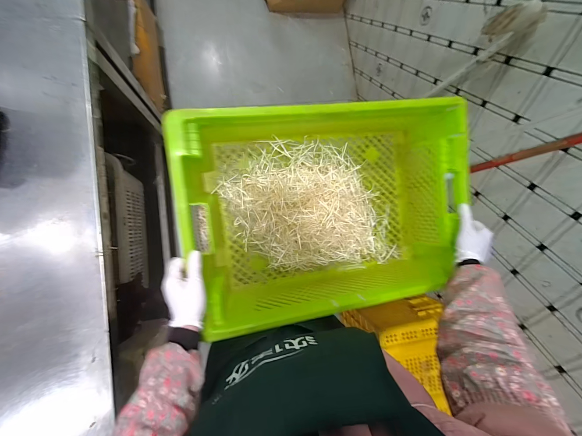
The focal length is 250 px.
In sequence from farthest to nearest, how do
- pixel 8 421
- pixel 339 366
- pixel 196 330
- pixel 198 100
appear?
pixel 198 100
pixel 8 421
pixel 196 330
pixel 339 366

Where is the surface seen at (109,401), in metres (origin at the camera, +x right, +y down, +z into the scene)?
(-0.362, 0.367, 0.504)

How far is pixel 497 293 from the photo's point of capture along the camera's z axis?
0.444 meters

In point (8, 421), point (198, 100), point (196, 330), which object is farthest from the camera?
point (198, 100)

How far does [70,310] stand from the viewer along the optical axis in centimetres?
48.7

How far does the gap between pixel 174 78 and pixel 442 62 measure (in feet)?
3.945

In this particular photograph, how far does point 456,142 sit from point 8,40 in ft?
3.055

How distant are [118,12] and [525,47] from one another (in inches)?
50.16

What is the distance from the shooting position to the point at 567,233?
0.618 metres

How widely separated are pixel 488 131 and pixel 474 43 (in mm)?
265

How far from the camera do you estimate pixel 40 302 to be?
479mm

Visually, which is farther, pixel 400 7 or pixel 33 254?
pixel 400 7

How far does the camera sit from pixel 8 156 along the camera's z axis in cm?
47.4

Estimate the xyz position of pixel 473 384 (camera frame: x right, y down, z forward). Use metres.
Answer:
(0.221, 0.202, 0.310)

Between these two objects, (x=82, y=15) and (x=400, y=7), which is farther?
(x=400, y=7)

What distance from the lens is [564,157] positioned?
59.8 centimetres

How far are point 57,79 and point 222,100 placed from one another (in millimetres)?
953

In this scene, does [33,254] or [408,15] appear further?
[408,15]

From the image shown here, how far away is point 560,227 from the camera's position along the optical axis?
2.064 ft

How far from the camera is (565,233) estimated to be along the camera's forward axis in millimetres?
622

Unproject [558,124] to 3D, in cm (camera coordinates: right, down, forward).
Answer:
(63.0, -21.9, 60.0)

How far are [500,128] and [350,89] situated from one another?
36.28 inches

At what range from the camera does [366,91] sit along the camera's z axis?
53.68 inches
